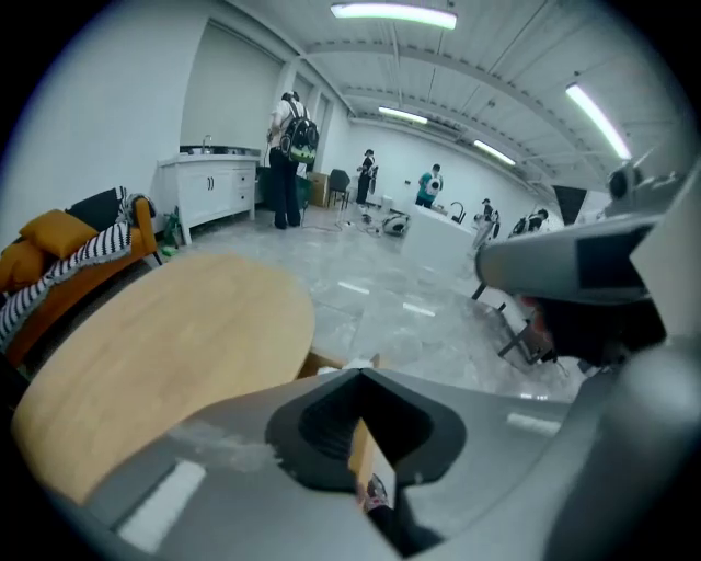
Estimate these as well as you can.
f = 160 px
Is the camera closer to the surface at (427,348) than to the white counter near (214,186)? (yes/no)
Yes.
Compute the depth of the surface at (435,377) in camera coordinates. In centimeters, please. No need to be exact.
74 cm.
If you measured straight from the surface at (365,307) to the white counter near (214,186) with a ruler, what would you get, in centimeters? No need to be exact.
180 cm.
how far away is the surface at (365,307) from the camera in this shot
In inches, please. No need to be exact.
41 in.
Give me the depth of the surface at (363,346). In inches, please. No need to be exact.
32 in.
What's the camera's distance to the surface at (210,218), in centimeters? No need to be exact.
129 cm.
